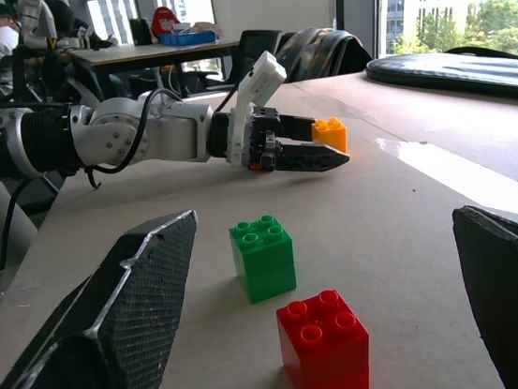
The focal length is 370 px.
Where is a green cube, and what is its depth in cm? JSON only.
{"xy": [260, 244], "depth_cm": 21.5}
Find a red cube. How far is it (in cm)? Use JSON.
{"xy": [323, 338], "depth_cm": 15.1}
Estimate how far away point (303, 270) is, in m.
0.244
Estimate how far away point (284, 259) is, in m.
0.219
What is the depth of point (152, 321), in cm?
7.3
